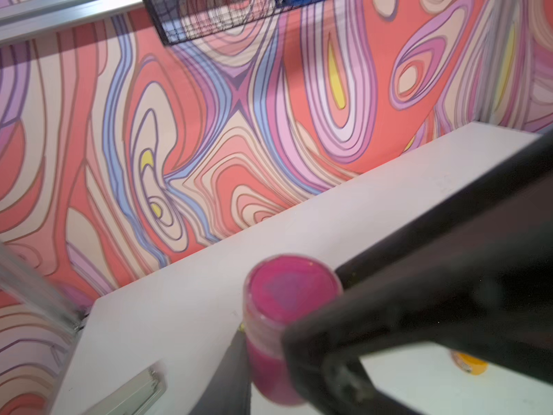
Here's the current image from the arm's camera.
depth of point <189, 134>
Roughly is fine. Around 0.48 m
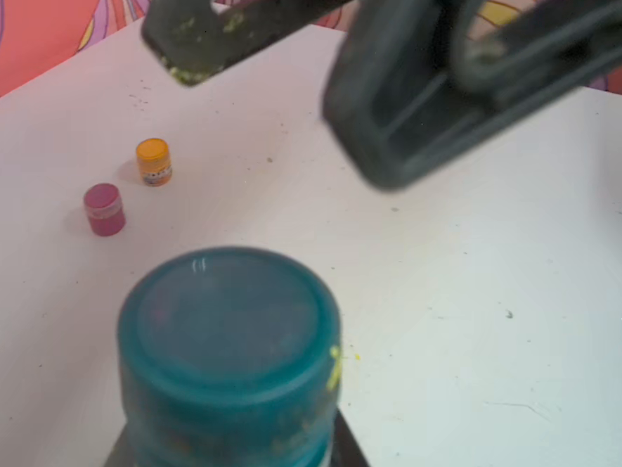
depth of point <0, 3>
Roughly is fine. Around 0.52 m
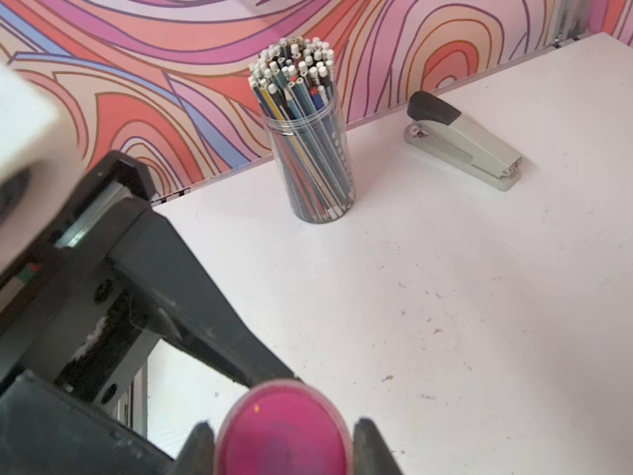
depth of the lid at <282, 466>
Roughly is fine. Around 0.10 m
